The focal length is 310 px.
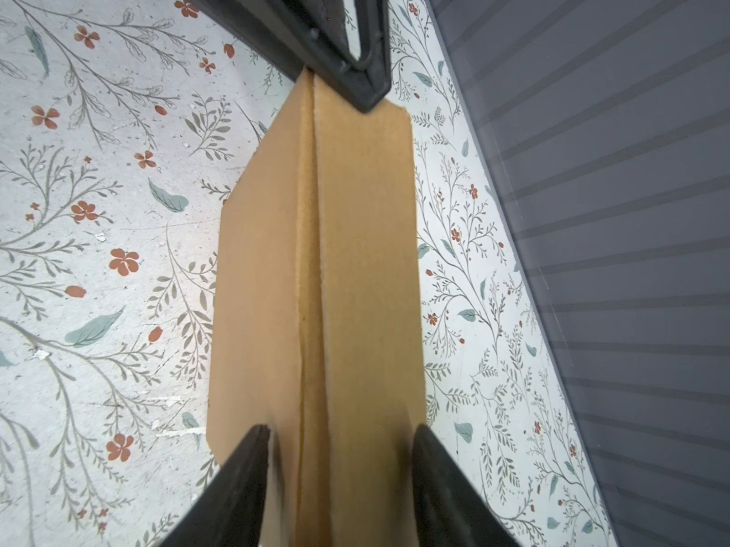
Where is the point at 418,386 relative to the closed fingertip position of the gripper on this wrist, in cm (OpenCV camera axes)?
(2.6, -1.3, 1.1)

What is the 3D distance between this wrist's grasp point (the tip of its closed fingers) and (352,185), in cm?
7.6

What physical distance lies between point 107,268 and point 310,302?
17.4 centimetres

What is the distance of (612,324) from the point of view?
443 millimetres

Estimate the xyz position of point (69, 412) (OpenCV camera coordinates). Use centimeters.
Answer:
(-16.7, 7.3, 16.3)

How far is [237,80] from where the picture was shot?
248 millimetres

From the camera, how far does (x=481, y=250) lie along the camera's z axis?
1.356 ft

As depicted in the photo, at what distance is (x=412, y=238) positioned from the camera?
117mm

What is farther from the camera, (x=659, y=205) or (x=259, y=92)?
(x=659, y=205)

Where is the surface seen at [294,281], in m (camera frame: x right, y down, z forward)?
(-0.021, 0.002, 0.089)

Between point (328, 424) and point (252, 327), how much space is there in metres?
0.059

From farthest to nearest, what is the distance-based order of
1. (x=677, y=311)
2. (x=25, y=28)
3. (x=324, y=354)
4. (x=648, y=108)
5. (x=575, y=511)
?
(x=575, y=511)
(x=677, y=311)
(x=648, y=108)
(x=25, y=28)
(x=324, y=354)

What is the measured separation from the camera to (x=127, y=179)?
0.634 ft

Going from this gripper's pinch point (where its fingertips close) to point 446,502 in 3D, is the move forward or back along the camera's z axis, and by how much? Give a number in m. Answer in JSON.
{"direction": "back", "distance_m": 0.026}

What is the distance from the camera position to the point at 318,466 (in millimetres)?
79

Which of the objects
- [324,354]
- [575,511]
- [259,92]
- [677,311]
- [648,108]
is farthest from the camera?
[575,511]

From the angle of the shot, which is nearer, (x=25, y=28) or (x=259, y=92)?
(x=25, y=28)

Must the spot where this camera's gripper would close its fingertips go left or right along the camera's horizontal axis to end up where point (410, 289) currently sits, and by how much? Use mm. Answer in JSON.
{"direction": "right", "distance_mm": 24}

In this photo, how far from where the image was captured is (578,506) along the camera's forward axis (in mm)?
454

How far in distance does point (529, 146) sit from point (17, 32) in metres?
0.516

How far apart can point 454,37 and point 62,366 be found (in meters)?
0.570

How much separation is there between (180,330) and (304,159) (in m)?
0.165

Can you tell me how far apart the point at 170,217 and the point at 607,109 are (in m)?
0.465

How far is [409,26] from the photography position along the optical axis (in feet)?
1.293

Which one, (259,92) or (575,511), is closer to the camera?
(259,92)

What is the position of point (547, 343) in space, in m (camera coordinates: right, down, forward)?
(0.264, 0.095, 0.477)

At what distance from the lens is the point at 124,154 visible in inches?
7.63
